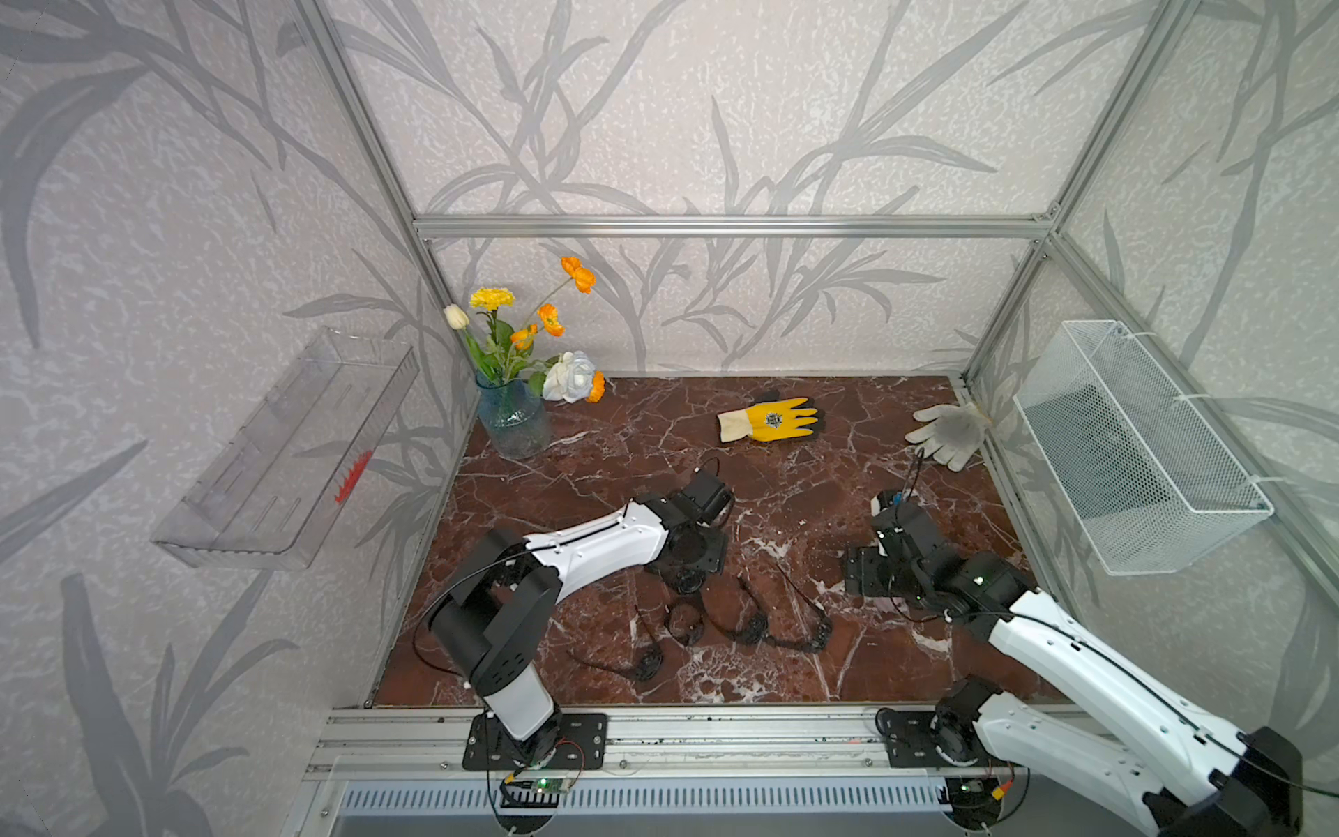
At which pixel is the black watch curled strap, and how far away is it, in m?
(687, 620), 0.868 m
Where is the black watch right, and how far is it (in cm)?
(819, 642), 80.3 cm
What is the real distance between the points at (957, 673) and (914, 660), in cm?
6.5
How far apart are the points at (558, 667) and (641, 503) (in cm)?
38.0
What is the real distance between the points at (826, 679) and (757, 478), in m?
0.388
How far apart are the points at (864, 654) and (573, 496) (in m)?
0.605
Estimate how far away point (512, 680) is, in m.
0.490
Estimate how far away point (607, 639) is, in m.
0.847
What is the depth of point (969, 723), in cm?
63.5
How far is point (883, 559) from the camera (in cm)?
70.3
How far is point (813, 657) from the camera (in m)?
0.828
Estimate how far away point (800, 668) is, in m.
0.820
